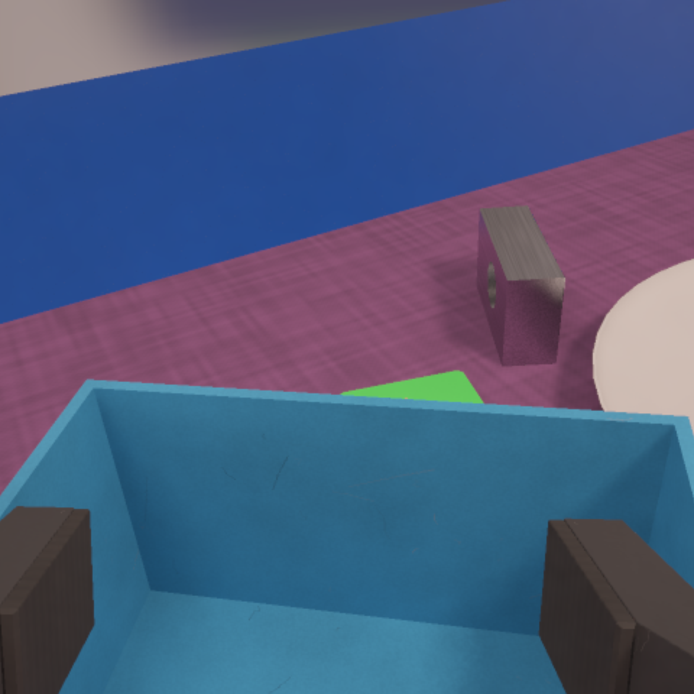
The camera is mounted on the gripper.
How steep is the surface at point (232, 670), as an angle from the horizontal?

Approximately 0°.

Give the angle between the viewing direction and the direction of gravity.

Approximately 57°.

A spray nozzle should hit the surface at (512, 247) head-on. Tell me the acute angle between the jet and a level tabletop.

Approximately 90°.

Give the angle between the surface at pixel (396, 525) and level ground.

Approximately 90°.

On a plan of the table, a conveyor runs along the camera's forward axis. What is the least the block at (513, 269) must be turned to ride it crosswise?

Approximately 89°.

